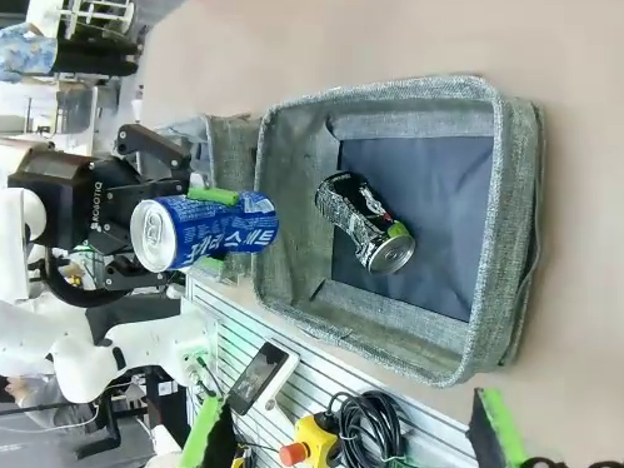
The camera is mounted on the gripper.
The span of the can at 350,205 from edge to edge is 4.4 centimeters.
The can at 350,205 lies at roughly 43.2 centimeters from the camera.
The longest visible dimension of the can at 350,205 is 11.5 centimeters.
